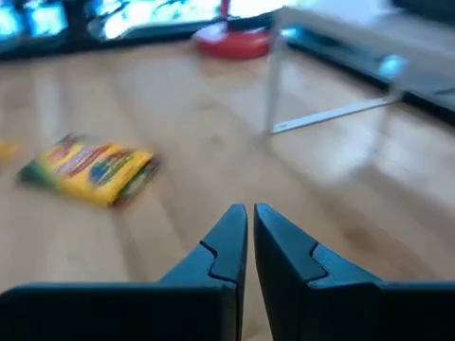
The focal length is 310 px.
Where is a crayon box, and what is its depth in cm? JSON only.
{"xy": [91, 170], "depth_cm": 27.9}
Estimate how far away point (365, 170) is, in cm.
30.5
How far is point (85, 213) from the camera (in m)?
0.253
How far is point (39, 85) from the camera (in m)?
0.451
